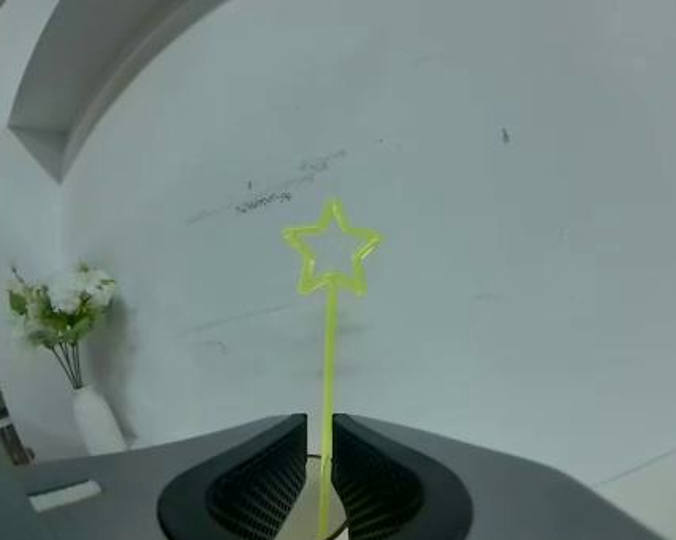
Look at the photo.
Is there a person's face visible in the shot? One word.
No
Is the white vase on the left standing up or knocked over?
Standing upright
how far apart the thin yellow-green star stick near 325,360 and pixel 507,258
14.0 cm
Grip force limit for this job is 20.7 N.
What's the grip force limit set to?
20.7 N
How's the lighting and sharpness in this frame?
The light is dim and cool-toned, and the image is a bit soft.
